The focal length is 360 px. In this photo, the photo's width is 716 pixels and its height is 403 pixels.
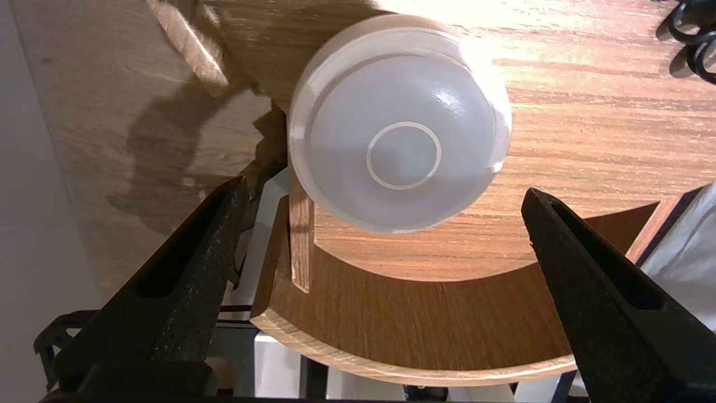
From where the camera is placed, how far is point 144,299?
0.254ft

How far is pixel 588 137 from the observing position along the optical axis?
0.188m

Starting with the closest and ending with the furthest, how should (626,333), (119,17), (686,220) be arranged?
1. (626,333)
2. (686,220)
3. (119,17)

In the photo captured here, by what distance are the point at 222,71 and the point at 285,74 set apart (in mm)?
27

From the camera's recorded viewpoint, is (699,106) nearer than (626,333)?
No

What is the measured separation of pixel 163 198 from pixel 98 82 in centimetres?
28.7

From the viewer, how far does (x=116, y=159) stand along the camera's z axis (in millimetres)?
844

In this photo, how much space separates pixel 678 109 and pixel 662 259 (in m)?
0.515

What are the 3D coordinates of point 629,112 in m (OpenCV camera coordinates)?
(0.134, -0.047, 0.181)

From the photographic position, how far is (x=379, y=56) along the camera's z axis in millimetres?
111

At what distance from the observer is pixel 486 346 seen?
1.065 ft

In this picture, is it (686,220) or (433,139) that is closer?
(433,139)

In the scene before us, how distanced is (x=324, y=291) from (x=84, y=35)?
77.1 centimetres

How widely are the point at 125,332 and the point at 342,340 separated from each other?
0.789 ft

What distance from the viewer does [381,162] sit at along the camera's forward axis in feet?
0.419

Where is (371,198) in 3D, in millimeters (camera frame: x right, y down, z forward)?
(4, -3, 136)

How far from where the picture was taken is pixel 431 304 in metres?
0.363

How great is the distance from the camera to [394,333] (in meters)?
0.324

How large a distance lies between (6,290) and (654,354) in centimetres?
106.5

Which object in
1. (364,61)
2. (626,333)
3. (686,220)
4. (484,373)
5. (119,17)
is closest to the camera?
(626,333)

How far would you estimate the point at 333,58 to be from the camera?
11.1 centimetres

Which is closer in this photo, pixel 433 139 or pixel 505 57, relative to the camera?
pixel 433 139

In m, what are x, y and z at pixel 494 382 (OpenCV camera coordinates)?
(0.113, 0.149, 0.308)
